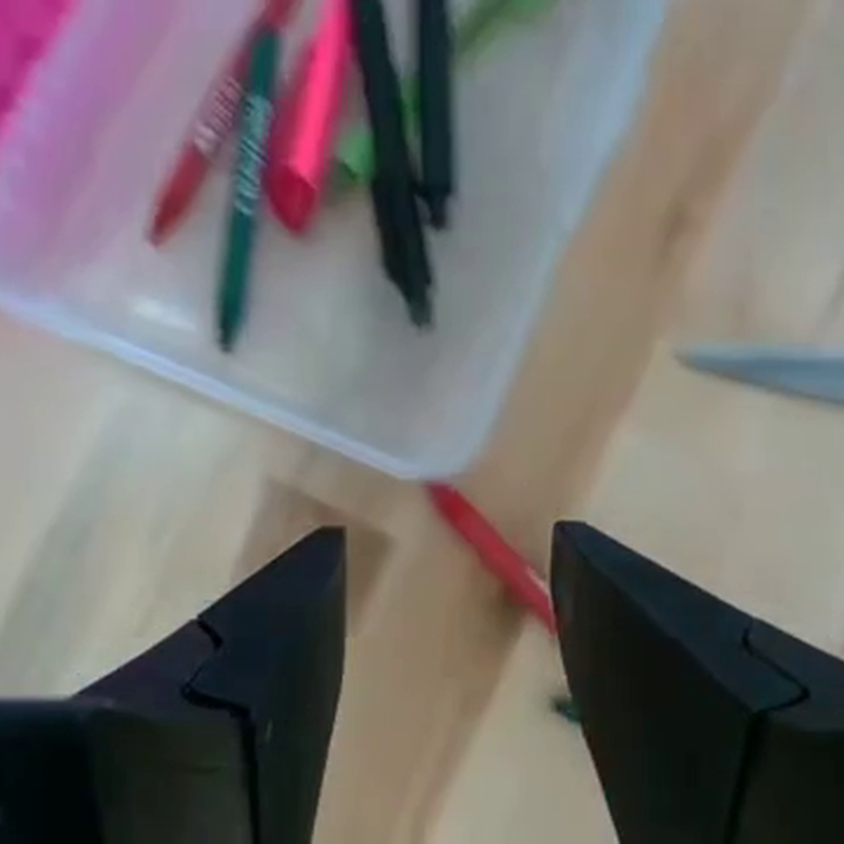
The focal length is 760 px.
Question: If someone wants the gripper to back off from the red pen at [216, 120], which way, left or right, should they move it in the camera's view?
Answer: right

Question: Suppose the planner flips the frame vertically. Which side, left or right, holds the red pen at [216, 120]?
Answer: left

